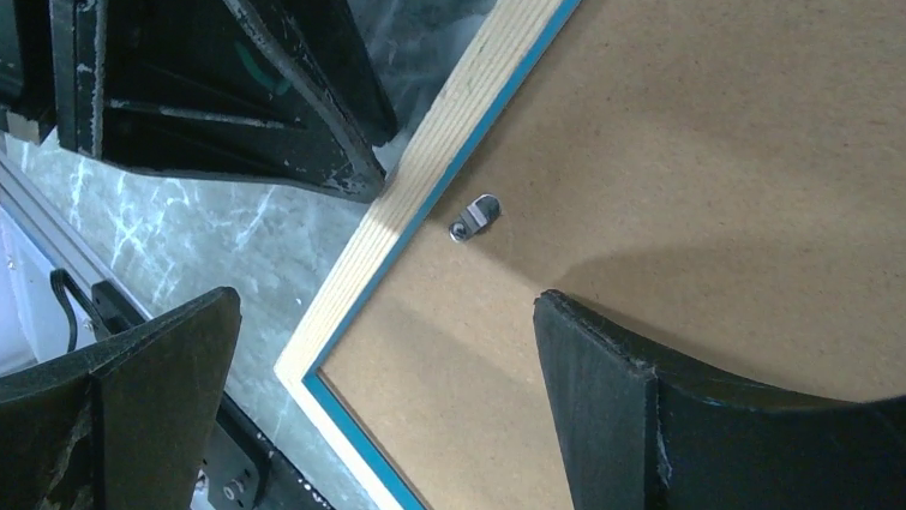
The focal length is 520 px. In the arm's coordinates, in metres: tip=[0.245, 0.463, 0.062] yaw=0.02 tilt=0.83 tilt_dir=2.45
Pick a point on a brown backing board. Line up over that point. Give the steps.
Brown backing board: at (688, 161)
Where the gripper would land: (457, 260)
Offset right in the image ≈ 0.063 m
Offset up in the image ≈ 0.043 m
Image right, in the arm's axes = (cos(yaw), sin(yaw)) = (cos(0.02), sin(0.02)) = (1.000, 0.020)
Image up, in the arm's axes = (-sin(yaw), cos(yaw)) = (-0.020, 1.000)
Move = offset right · image right + offset up · image up = 0.063 · (1.000, 0.020) + 0.043 · (-0.020, 1.000) = (0.062, 0.044) m
Target = tip + move = (0.245, 0.463) + (0.062, 0.044) = (0.307, 0.507) m
Length of the move = √(0.062² + 0.044²) = 0.076 m
Lined up before moving (within 0.02 m)? 0.076 ≥ 0.02, so no
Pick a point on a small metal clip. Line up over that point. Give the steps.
Small metal clip: at (480, 215)
Where the gripper would land: (457, 260)
Offset right in the image ≈ 0.009 m
Offset up in the image ≈ 0.019 m
Image right, in the arm's axes = (cos(yaw), sin(yaw)) = (cos(0.02), sin(0.02)) = (1.000, 0.020)
Image up, in the arm's axes = (-sin(yaw), cos(yaw)) = (-0.020, 1.000)
Move = offset right · image right + offset up · image up = 0.009 · (1.000, 0.020) + 0.019 · (-0.020, 1.000) = (0.009, 0.019) m
Target = tip + move = (0.245, 0.463) + (0.009, 0.019) = (0.254, 0.482) m
Length of the move = √(0.009² + 0.019²) = 0.021 m
Lined up before moving (within 0.02 m)? 0.021 ≥ 0.02, so no
